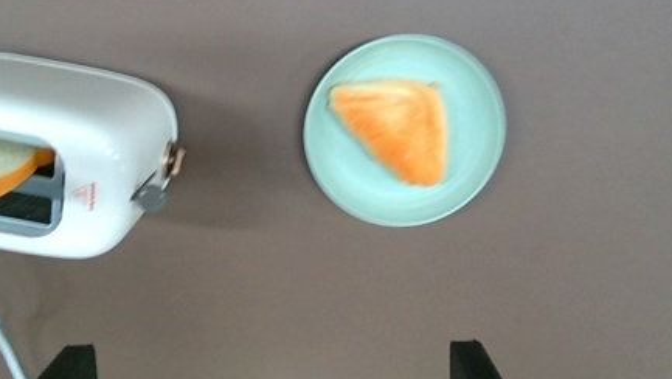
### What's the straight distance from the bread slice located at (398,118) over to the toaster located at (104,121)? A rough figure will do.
approximately 269 mm

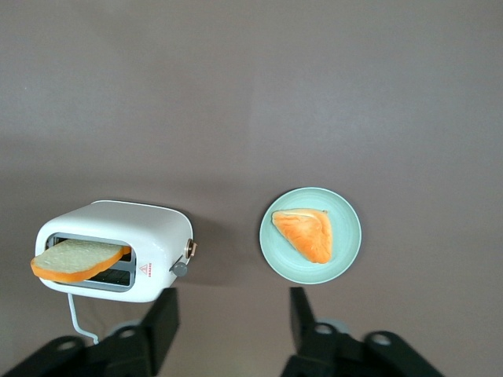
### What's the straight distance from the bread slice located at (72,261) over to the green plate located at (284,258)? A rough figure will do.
approximately 374 mm

